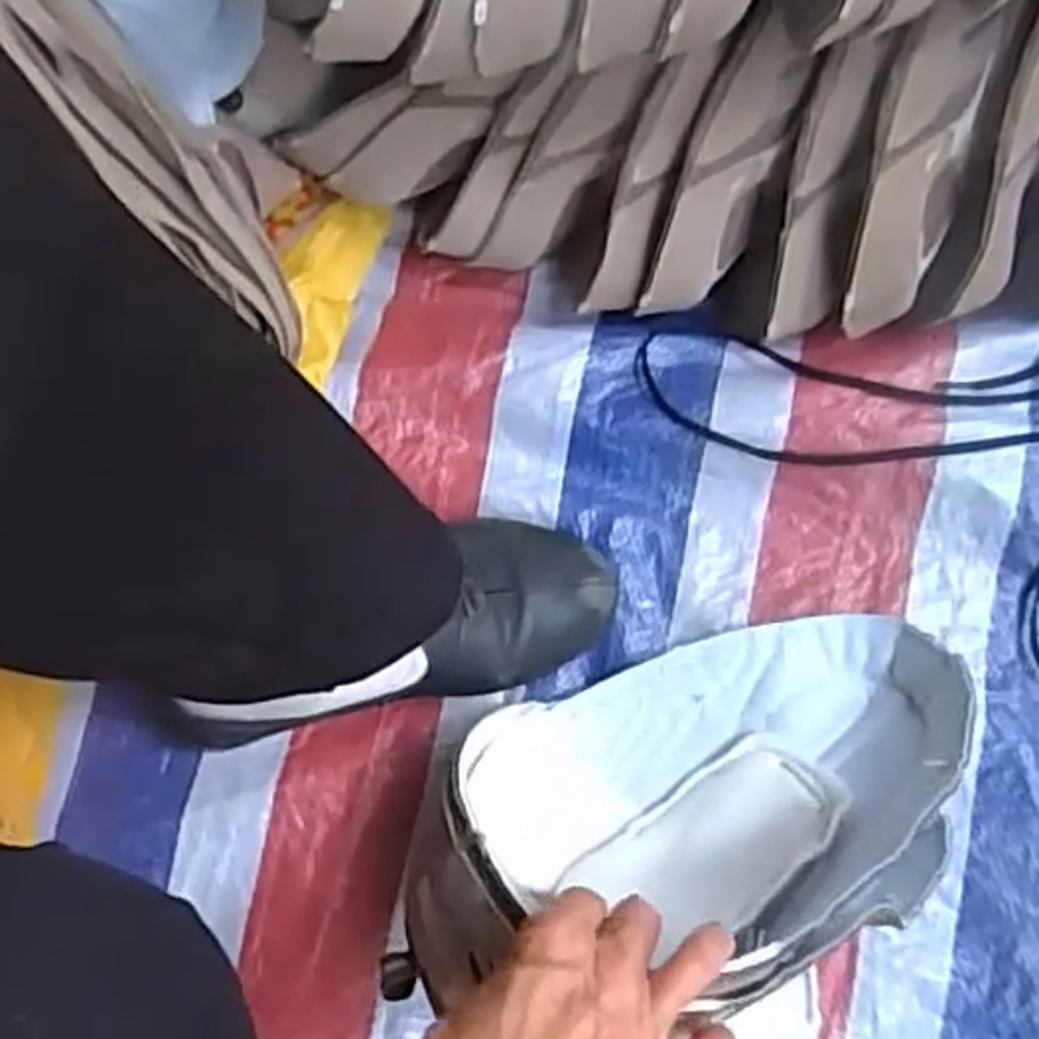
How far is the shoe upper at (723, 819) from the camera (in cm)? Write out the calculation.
Opposite edges: (419, 822), (946, 822)
Real size ≈ 24.3 cm
Size in the image = 946 - 419 = 527 px
Focal length ≈ 1110 px
Distance from the camera = focal length · real size / size in the image = 1110 · 24.3 / 527 = 51.2 cm
